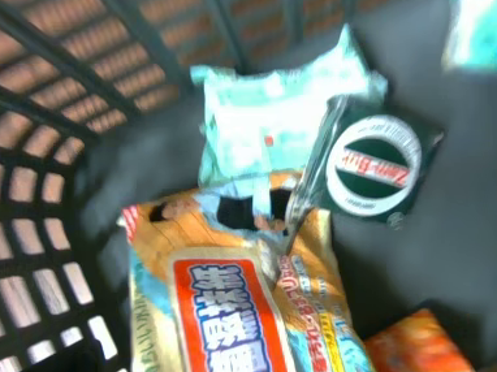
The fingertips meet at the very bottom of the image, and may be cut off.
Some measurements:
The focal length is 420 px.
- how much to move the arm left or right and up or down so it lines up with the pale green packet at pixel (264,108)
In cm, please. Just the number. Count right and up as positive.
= [-2.3, +2.2]
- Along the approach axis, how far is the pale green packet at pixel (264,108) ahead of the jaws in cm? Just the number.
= 16.5
